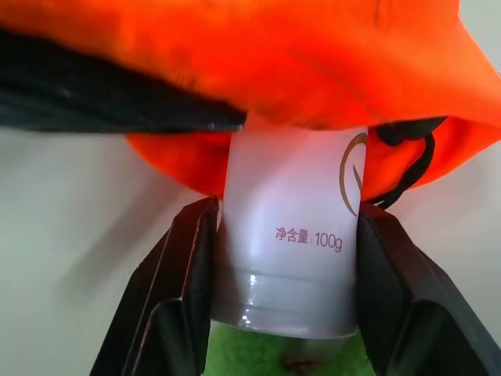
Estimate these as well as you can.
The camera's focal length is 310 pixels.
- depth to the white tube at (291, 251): 7 centimetres
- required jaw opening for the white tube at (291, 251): 3 centimetres
